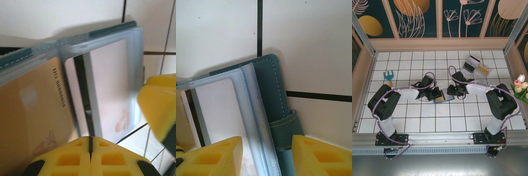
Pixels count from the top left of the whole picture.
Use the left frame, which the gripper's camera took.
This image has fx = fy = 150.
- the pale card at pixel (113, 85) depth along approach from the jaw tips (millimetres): 36
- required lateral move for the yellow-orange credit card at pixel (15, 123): left
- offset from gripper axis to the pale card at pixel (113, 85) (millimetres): 18 right and 24 up
